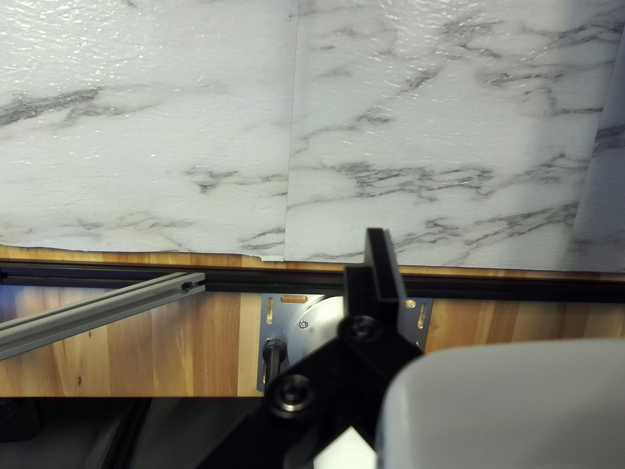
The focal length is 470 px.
### Which is further off, pixel (53, 385) or pixel (185, 147)?
pixel (53, 385)

### Tell me the depth offset from pixel (350, 356) to pixel (603, 240). I need it in centimeters. Leave out the unit.
41.0

### Which of pixel (607, 279) and pixel (200, 73) is the camera farther from?
pixel (607, 279)

### Find the distance between pixel (579, 229) and the camera. I need it in centimeters. Leave out the unit.
50.0

### Compute the norm of the vector from pixel (607, 279) to pixel (185, 147). I need it in centimeters. Leave out the unit.
48.6

